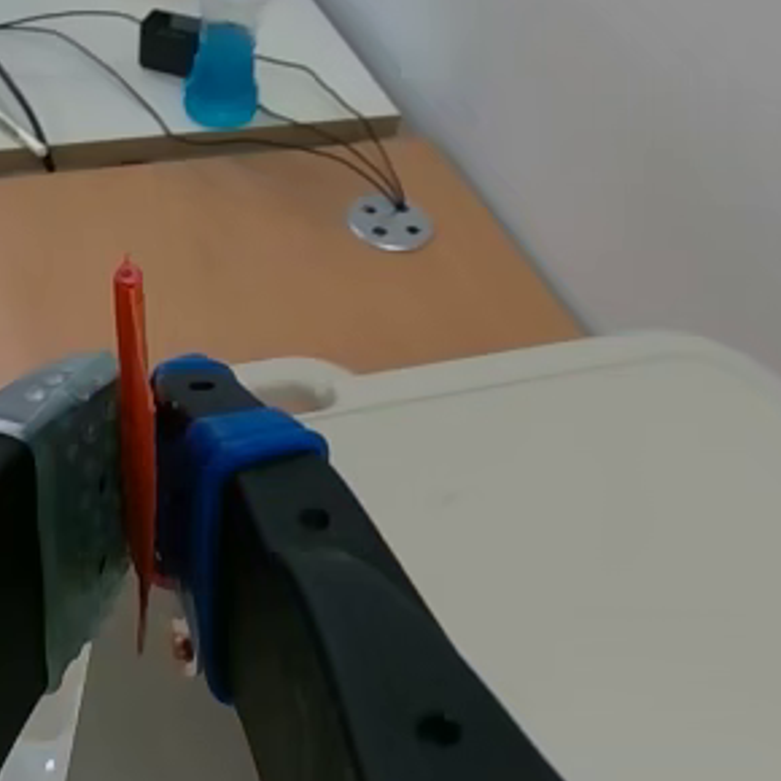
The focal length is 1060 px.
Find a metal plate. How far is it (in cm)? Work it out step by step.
Position in the image: (381, 224)
Endpoints: (348, 213), (432, 236)
Size in the image = √((432 - 348)² + (236 - 213)²) = 87 px
True size ≈ 7.3 cm
Depth = focal length · true size / size in the image = 1060 · 7.3 / 87 = 88.9 cm
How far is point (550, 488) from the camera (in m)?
0.429
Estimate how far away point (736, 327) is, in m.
0.686
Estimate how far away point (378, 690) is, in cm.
6.9
